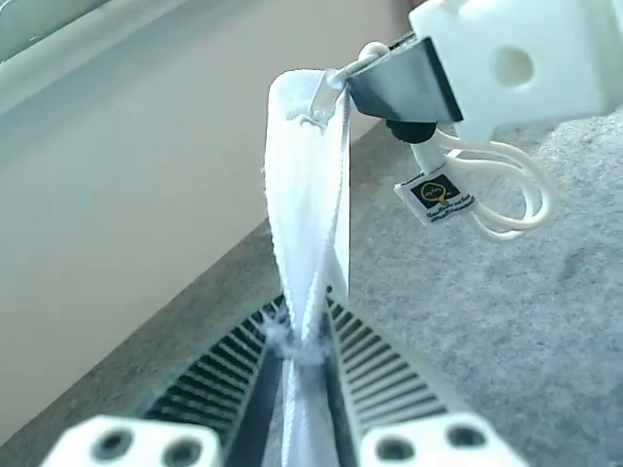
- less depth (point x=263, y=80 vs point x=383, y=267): Point x=383, y=267
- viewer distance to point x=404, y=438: 7.5 centimetres
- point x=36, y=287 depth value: 41.7 centimetres
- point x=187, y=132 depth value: 45.9 centimetres
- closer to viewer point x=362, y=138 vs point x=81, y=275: Point x=81, y=275
